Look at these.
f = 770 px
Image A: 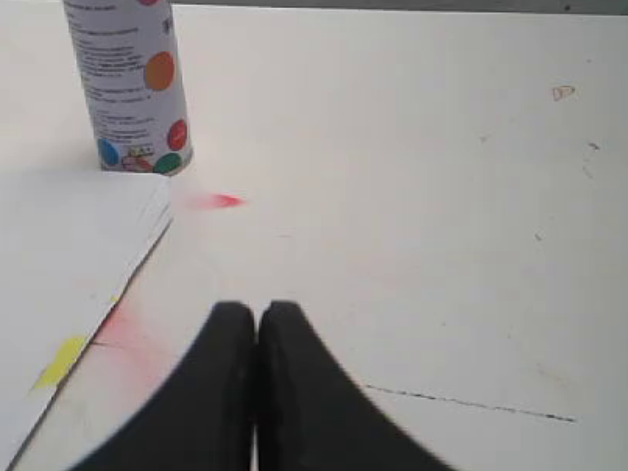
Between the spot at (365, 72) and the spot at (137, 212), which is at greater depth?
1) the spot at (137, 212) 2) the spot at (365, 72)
2

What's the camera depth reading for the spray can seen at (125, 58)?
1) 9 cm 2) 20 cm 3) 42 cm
3

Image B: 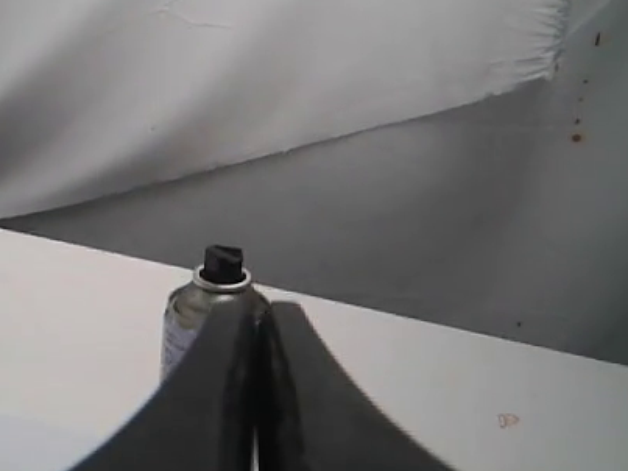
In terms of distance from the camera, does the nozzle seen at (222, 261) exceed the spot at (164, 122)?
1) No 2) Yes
1

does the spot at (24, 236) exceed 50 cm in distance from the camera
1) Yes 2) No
1

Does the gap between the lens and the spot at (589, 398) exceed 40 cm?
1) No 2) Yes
2

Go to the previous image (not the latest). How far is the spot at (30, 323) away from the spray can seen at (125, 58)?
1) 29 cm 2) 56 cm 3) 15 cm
3

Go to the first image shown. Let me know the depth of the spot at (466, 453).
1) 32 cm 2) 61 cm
1

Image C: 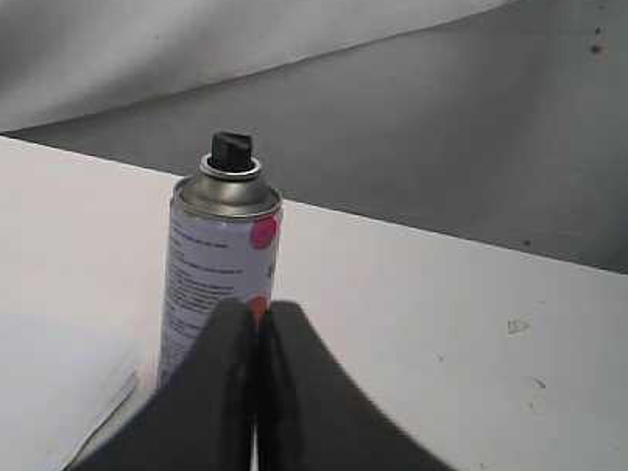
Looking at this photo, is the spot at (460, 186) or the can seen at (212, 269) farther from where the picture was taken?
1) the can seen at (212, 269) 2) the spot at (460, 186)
2

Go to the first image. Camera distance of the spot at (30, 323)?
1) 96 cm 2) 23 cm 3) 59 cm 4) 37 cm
4

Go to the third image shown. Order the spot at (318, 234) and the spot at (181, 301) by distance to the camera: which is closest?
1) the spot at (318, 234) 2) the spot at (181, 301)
2

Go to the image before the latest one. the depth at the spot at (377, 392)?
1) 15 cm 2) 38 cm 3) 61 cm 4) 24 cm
3

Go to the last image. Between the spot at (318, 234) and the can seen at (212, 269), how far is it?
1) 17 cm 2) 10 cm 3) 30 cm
3

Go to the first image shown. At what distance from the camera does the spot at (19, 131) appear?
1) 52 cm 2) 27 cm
1

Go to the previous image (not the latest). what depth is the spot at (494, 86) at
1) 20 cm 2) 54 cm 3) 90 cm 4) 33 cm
3

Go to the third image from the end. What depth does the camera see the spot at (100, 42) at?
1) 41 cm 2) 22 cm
1

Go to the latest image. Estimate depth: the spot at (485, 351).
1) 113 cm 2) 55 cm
2

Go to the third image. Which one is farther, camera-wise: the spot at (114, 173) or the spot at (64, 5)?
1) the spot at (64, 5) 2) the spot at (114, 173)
1

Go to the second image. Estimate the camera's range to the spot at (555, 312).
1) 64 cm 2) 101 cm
2

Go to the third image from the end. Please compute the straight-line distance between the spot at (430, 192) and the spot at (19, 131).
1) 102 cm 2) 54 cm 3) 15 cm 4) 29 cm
4

